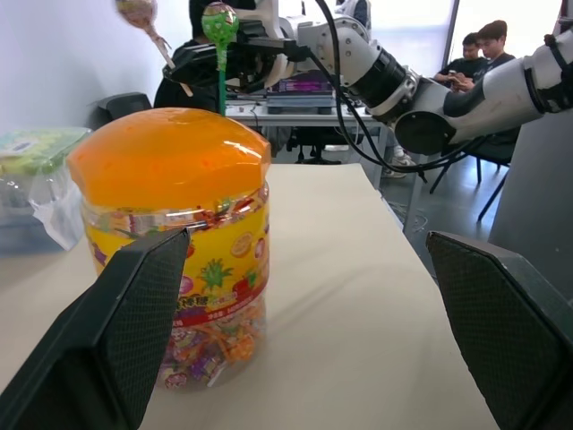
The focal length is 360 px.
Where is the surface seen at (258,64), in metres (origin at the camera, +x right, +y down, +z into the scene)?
(-0.025, -0.136, 0.318)

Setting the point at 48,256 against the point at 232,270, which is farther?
the point at 48,256

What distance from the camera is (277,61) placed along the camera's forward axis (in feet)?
1.047

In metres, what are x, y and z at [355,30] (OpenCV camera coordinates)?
(0.071, -0.186, 0.354)

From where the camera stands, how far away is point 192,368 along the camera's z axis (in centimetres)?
29.0

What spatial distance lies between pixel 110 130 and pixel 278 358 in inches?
9.44

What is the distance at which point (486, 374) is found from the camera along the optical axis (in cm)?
7.3

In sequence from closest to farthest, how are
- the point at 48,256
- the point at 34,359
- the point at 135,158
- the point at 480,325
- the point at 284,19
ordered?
the point at 34,359, the point at 480,325, the point at 135,158, the point at 284,19, the point at 48,256

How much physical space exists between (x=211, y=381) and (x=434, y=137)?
331mm

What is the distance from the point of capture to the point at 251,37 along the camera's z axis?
0.304 metres

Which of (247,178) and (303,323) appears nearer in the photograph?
(247,178)

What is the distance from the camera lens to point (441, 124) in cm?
37.3

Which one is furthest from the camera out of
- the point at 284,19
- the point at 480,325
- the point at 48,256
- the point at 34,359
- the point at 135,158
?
the point at 48,256

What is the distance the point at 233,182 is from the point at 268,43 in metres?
0.152

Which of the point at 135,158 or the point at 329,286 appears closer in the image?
the point at 135,158

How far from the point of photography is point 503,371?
0.068m

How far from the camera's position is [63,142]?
55.3 cm

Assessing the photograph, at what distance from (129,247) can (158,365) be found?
2.7 cm

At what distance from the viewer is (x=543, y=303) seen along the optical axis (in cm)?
6.2

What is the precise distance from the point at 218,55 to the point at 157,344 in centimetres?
23.8

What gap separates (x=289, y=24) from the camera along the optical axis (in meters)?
0.350

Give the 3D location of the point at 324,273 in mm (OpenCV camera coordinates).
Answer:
(48, 72, 437)

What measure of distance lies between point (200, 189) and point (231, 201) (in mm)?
22
